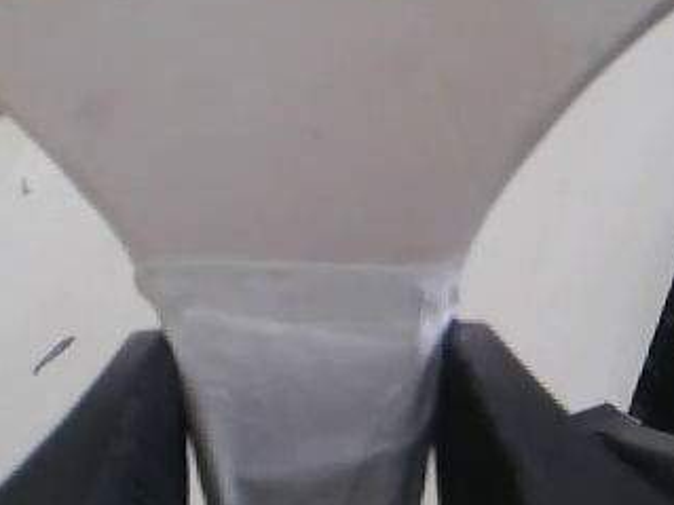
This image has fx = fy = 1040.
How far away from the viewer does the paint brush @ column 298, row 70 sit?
About 0.094 m.
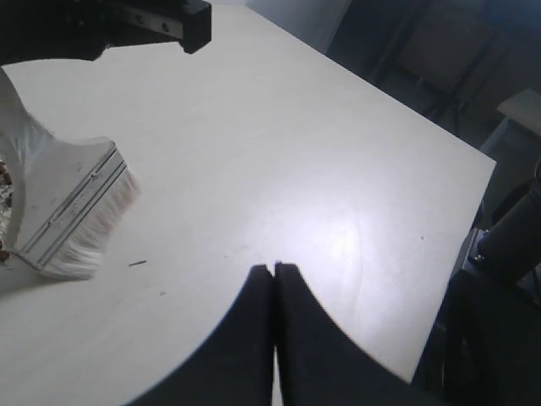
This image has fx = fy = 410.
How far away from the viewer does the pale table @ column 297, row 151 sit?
About 0.562 m.
